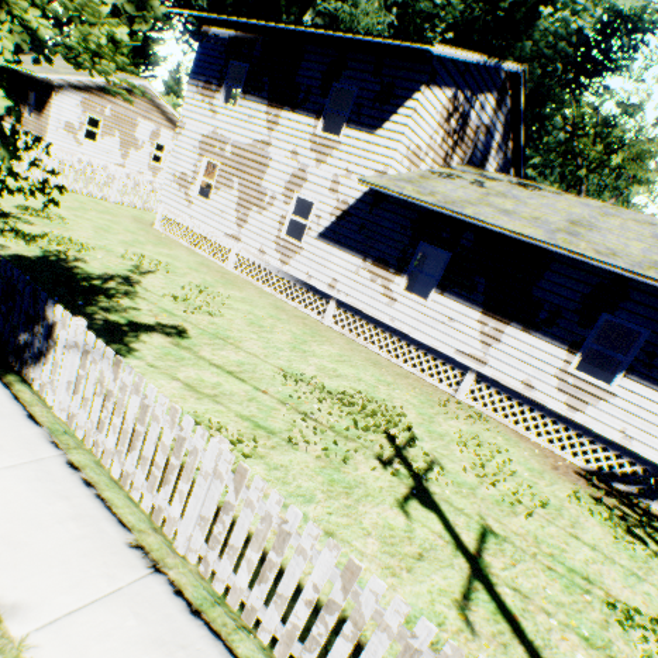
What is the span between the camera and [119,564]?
3.61m

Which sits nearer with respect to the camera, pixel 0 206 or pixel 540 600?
pixel 540 600

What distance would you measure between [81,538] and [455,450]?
742 centimetres

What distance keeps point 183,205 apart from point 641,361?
16688 mm

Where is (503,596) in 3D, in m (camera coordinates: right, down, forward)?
(2.14, 3.30, 5.42)

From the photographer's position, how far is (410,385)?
41.1 feet

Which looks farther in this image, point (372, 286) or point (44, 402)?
point (372, 286)

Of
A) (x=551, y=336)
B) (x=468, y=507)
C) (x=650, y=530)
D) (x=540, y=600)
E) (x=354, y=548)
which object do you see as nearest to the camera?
(x=354, y=548)

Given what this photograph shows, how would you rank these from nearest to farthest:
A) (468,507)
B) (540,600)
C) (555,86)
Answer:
1. (540,600)
2. (468,507)
3. (555,86)

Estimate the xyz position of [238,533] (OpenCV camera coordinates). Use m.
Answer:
(-0.77, 1.74, 3.65)

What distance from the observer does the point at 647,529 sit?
367 inches

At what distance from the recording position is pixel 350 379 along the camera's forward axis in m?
11.0

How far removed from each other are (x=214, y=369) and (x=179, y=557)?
472 cm

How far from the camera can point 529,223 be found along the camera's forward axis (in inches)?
467

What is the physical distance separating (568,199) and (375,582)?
1559cm

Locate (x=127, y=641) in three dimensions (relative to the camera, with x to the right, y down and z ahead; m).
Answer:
(-1.48, 2.30, 3.04)

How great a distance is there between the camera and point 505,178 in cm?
1699

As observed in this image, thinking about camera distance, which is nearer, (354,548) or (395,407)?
(354,548)

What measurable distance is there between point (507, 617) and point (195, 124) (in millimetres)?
19315

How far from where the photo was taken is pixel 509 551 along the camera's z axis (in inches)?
254

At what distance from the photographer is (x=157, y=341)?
28.2ft

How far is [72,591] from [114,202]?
76.9 ft

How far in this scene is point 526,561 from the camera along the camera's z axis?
6377 millimetres
